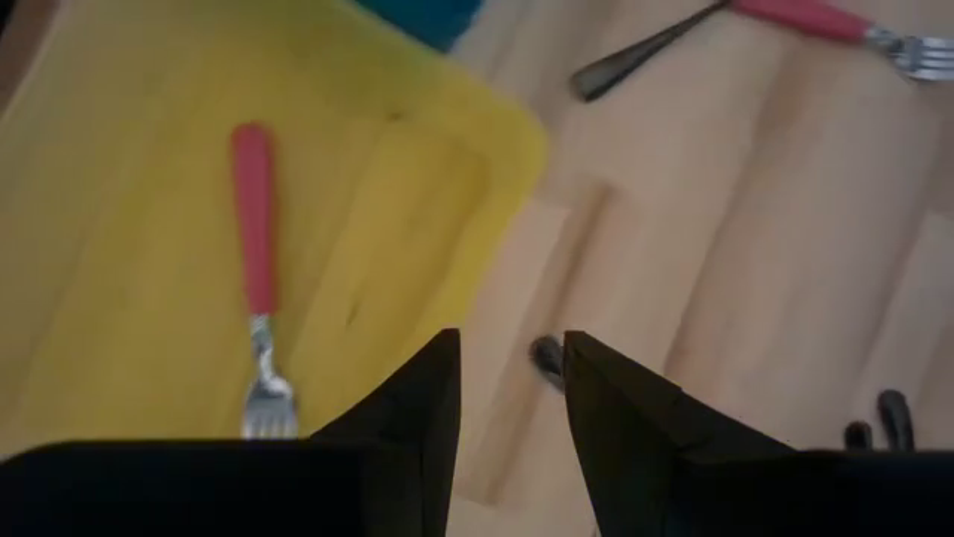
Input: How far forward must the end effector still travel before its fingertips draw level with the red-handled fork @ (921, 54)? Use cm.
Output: 25 centimetres.
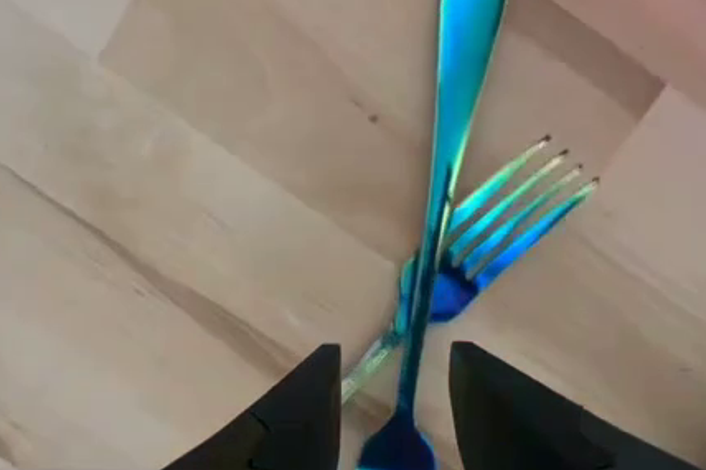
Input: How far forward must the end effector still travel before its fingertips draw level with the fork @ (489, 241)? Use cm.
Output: 6 centimetres.
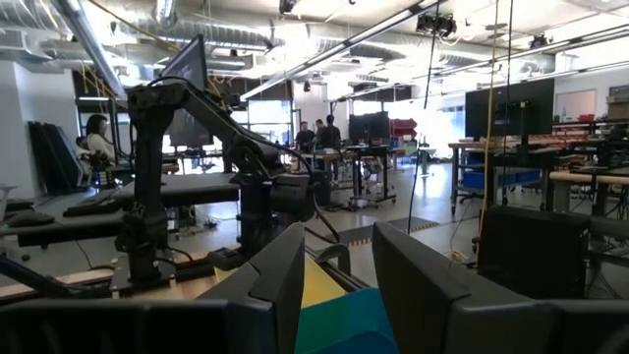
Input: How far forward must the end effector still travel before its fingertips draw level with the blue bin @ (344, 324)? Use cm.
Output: 28 centimetres.
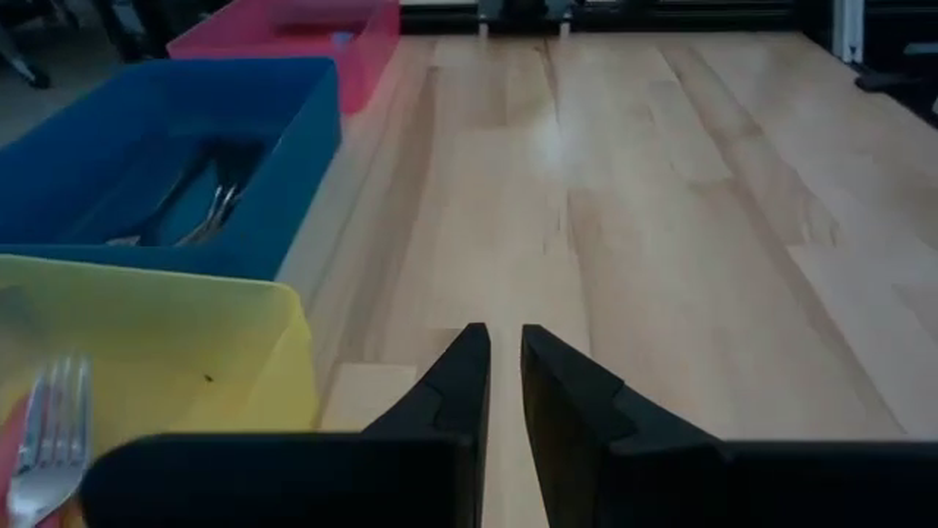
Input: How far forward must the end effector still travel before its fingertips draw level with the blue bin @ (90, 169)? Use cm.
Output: 27 centimetres.
